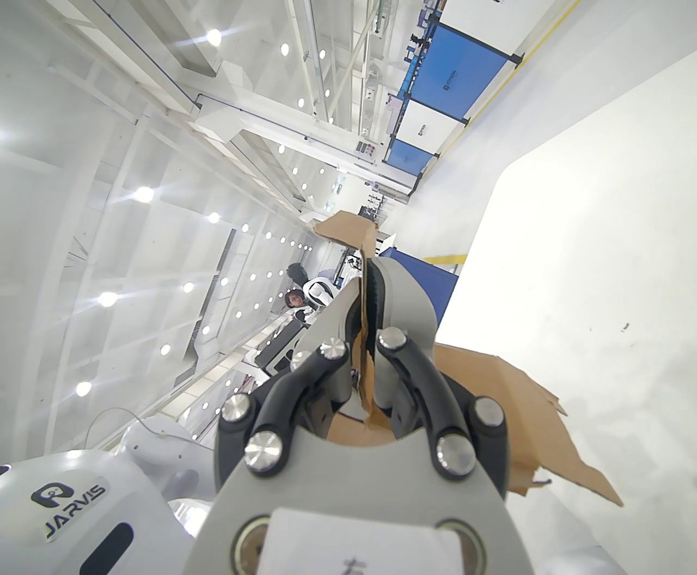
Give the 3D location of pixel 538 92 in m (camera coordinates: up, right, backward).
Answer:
(1.643, 1.635, -2.318)

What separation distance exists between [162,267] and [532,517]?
5083mm

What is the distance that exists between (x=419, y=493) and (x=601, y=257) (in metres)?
0.450

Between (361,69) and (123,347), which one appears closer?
(123,347)

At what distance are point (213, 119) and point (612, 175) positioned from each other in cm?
451.6

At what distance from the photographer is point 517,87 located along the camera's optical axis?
2837 millimetres

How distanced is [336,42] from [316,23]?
677mm

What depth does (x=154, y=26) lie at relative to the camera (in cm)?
268.3

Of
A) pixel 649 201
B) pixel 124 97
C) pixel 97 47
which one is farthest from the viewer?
pixel 124 97

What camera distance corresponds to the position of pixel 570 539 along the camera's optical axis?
23.8cm

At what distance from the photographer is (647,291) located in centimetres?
27.9

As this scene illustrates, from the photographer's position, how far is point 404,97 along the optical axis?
4.120 m

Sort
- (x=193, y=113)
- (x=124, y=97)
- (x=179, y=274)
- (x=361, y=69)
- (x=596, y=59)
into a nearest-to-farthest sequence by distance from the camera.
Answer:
(x=596, y=59) < (x=124, y=97) < (x=193, y=113) < (x=179, y=274) < (x=361, y=69)

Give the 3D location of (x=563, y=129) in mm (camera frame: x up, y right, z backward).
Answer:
(971, 1395, -1740)

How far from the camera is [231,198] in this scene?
525.3cm

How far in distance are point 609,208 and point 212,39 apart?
4.686 meters

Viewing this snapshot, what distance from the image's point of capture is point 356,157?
15.345ft

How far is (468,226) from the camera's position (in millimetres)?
2533

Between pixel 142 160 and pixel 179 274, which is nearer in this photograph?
pixel 142 160

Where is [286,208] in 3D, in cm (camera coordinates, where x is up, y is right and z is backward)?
(164.9, -184.4, -668.8)

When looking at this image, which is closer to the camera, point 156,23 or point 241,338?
point 156,23

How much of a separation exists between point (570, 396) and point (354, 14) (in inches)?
264.29

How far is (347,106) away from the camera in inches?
242.42
